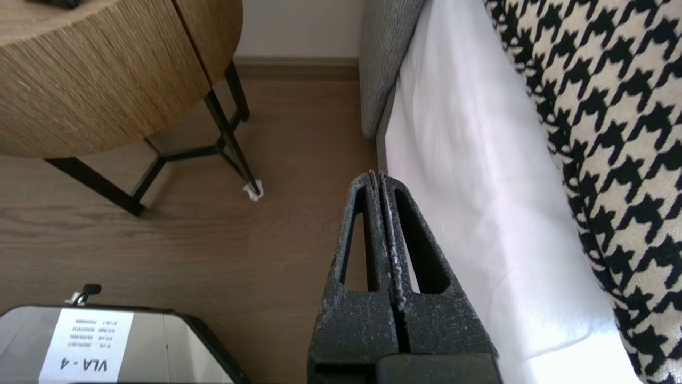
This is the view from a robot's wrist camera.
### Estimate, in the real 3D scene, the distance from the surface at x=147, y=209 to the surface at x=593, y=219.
Around 85.1 cm

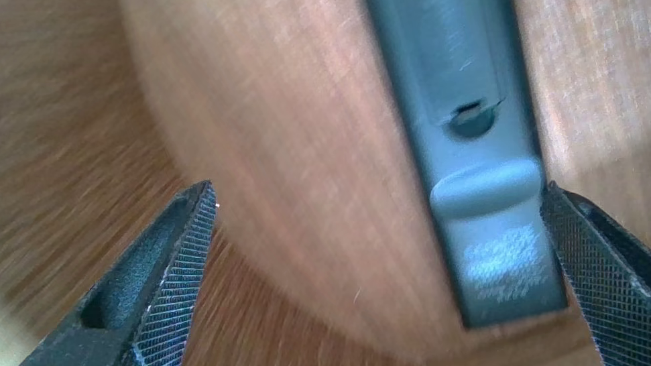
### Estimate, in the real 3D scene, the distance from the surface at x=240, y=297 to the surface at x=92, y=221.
Around 8.0 cm

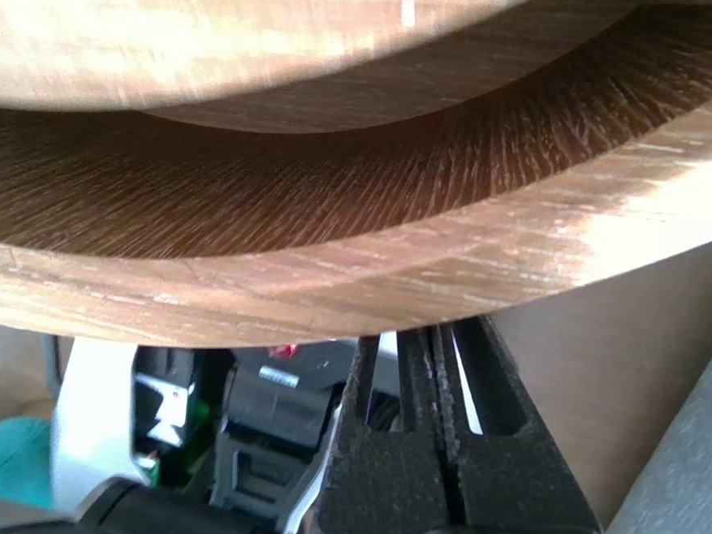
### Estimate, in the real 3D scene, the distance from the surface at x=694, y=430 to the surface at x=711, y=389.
Around 5.2 cm

